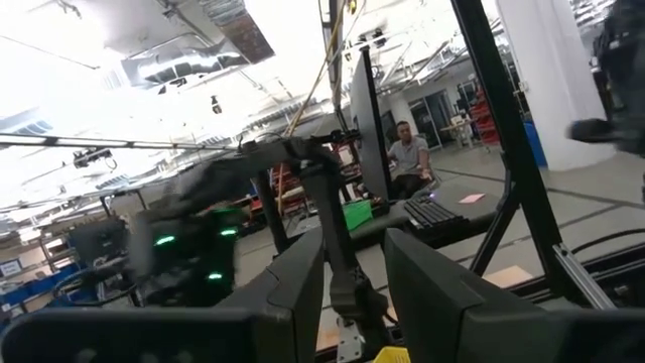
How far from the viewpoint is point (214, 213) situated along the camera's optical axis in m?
0.42

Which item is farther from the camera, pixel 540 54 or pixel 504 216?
pixel 540 54

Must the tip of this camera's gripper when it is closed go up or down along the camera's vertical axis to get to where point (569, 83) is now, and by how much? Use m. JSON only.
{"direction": "up", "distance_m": 1.041}

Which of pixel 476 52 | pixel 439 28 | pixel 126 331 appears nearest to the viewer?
pixel 126 331

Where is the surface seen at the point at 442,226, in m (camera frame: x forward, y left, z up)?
(1.009, -0.364, -0.129)

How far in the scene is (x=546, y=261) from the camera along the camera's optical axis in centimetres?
61.2

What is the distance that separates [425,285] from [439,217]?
107.4cm

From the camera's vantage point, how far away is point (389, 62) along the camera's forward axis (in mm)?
4807

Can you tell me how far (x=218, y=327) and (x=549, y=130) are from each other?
4.18 m

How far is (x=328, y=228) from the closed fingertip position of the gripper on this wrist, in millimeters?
513

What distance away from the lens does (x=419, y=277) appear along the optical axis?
7.5 cm

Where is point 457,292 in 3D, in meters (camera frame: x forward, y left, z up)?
(0.063, -0.026, -0.021)

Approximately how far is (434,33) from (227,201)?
5.11 meters

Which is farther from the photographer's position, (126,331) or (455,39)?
(455,39)

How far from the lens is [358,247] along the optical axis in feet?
3.48

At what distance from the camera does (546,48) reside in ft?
10.64

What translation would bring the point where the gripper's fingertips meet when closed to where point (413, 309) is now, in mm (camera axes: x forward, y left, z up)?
(-30, -11, -11)

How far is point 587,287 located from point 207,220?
2.032ft

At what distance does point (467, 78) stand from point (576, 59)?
1.68 m

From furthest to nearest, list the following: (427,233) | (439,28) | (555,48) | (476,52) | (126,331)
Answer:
(439,28) > (555,48) > (427,233) > (476,52) > (126,331)

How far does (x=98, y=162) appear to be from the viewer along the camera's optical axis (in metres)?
4.32

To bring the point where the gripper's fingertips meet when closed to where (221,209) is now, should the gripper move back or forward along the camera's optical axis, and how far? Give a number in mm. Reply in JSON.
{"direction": "forward", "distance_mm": 319}

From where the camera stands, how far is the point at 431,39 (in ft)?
15.56

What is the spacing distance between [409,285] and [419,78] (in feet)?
17.31

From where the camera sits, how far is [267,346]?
4.0cm

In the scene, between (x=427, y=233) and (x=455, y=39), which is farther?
(x=455, y=39)

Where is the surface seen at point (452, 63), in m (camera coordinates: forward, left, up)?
(4.824, -1.880, 1.811)
